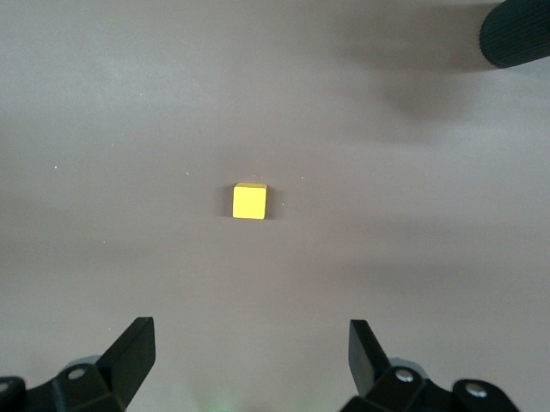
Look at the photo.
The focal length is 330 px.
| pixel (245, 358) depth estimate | 25.0 inches |
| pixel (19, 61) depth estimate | 20.4 inches |
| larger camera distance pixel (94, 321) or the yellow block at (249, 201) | pixel (94, 321) |
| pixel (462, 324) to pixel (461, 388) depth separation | 20.5 inches |
